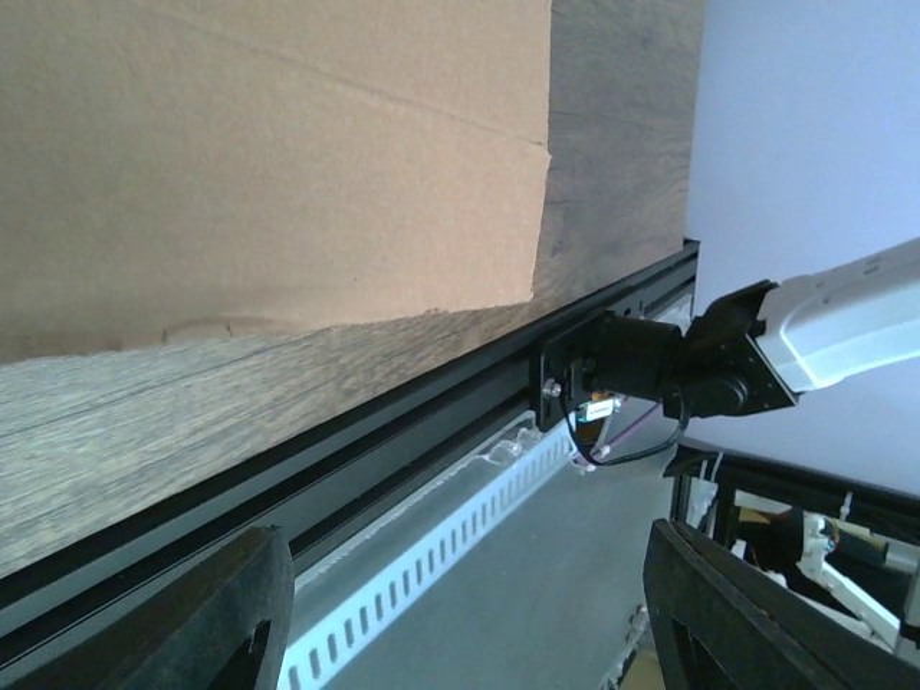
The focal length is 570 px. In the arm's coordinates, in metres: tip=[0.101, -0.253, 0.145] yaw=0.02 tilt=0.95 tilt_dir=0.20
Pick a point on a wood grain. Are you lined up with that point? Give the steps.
Wood grain: pixel (112, 431)
Spot straight below the gripper: (106, 390)
Error right in the image ≈ 0.000 m
Error up in the image ≈ -0.014 m
Image right, in the arm's axes = (cos(yaw), sin(yaw)) = (cos(0.02), sin(0.02)) = (1.000, 0.020)
Image up, in the arm's axes = (-sin(yaw), cos(yaw)) = (-0.020, 1.000)
Move = error right · image right + error up · image up = 0.000 · (1.000, 0.020) + (-0.014) · (-0.020, 1.000) = (0.000, -0.014) m
New position = tip + move = (0.101, -0.253) + (0.000, -0.014) = (0.101, -0.267) m
Length of the move = √(0.000² + (-0.014)²) = 0.014 m
Lined up (within 0.02 m)? 0.014 < 0.02, so yes
